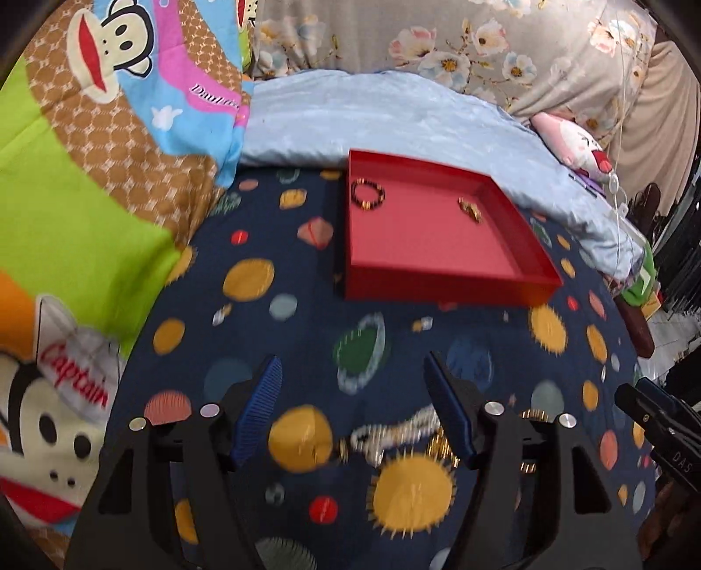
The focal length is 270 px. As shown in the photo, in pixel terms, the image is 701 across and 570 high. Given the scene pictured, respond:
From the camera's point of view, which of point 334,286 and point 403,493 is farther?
point 334,286

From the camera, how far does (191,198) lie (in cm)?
28.4

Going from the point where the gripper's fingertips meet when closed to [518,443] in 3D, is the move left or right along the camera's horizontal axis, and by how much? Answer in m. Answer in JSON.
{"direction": "right", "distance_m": 0.047}

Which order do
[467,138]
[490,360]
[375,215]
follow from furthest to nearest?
[467,138] > [375,215] > [490,360]

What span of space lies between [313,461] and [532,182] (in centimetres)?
63.0

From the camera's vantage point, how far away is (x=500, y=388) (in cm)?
20.4

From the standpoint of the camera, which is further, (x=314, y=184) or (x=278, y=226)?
(x=314, y=184)

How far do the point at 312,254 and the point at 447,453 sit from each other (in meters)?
0.226

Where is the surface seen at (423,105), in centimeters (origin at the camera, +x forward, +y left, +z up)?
(71.0, -23.5, 58.1)

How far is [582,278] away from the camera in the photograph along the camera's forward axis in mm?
331

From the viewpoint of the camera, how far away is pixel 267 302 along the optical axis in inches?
9.25

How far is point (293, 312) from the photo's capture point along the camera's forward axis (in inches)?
9.11

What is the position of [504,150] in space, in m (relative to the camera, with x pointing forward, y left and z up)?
(0.579, -0.417, 0.366)

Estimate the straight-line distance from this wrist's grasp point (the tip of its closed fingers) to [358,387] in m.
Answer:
0.077

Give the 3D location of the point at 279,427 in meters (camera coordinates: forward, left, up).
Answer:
(0.167, 0.051, -0.101)

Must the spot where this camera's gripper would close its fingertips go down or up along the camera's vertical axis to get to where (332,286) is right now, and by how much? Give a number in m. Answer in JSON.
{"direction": "up", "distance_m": 0.033}

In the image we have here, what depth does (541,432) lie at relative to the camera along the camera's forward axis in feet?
0.206

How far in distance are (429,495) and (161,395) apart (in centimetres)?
21.9

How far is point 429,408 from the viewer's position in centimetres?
18.8

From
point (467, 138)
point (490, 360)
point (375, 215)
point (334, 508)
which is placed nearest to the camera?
point (334, 508)

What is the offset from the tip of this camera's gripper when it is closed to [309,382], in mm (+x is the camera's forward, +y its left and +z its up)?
(62, 31, -38)

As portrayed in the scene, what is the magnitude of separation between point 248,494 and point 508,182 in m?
0.568

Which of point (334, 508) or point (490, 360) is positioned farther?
point (490, 360)

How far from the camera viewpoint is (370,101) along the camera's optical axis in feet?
2.088

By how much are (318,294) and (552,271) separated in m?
0.263

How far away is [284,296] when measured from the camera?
0.242m

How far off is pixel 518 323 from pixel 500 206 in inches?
7.74
